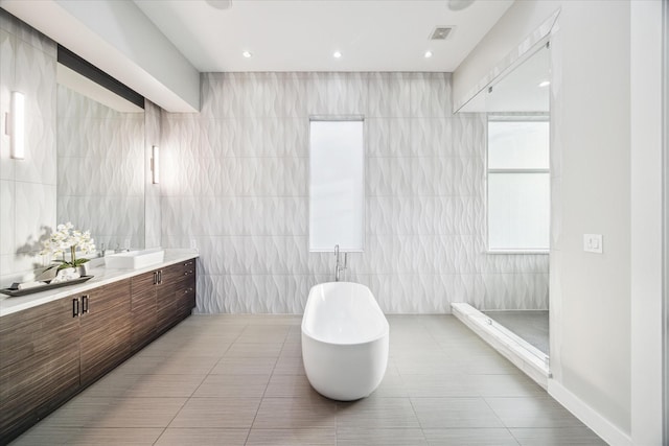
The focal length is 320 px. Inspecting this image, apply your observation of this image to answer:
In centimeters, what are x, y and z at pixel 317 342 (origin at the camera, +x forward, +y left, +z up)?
(217, 12, -82)

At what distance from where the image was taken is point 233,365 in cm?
292

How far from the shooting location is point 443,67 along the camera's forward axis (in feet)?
13.5

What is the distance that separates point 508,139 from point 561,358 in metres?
3.18

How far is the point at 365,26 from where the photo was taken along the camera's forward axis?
3.19 meters

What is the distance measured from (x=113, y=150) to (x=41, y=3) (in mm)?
1620

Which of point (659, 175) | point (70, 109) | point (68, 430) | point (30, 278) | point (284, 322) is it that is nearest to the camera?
point (659, 175)

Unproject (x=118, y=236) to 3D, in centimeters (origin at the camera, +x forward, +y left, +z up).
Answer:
(353, 240, -15)

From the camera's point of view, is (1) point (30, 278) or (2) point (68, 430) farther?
(1) point (30, 278)

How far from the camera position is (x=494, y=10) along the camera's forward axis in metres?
2.96

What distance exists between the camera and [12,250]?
7.62 feet

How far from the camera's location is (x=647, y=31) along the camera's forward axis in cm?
164

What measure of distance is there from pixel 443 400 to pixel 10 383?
276 cm

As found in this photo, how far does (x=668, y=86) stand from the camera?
1.58 m

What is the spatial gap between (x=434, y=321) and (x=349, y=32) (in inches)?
138

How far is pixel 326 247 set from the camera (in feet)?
14.5

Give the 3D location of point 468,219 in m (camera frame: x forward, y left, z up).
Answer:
(4.30, -1.82, 0.04)

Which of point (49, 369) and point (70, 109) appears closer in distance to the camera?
point (49, 369)

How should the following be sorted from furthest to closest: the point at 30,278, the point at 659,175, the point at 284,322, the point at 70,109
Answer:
the point at 284,322
the point at 70,109
the point at 30,278
the point at 659,175

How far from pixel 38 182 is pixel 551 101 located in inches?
159

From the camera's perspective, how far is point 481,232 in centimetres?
428

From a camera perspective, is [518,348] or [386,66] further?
[386,66]

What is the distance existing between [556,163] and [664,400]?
153cm
